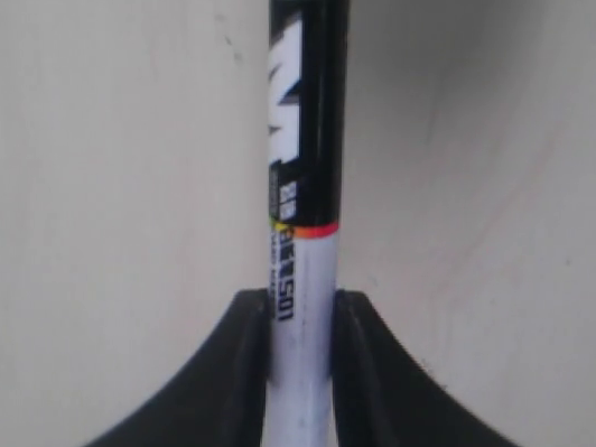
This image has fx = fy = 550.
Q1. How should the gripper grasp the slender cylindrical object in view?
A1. Gently, from both sides of its barrel.

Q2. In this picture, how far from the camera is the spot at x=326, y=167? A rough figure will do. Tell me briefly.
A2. Somewhere near 10cm.

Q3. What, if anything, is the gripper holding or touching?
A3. A slender black and white cylindrical object, resembling a marker or pen, is positioned between the gripper's fingers.

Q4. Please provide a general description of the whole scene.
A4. The view shows a slender cylindrical object, black at the top and white below, with a narrow red and yellow band between the two sections and printed lettering along its side. Two dark gripper fingers extend from the bottom of the image on either side of it. The background is a plain, pale surface that appears slightly blurred, with a soft shadow toward the upper right.

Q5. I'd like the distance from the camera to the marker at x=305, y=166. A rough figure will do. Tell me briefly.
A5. About 9cm.

